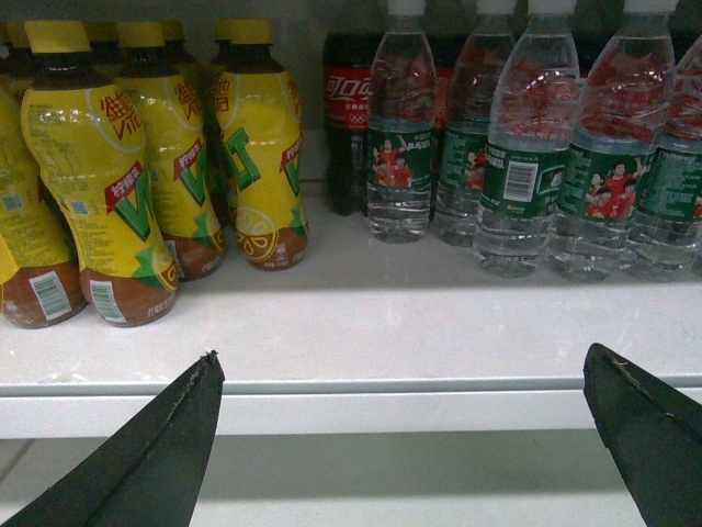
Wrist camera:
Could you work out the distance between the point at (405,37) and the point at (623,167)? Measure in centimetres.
20.6
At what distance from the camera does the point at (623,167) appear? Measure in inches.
13.2
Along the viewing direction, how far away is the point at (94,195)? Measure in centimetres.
28.1
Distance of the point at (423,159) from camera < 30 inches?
yes
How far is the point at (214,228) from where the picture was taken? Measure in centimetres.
39.1
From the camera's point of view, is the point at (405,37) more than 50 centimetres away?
no
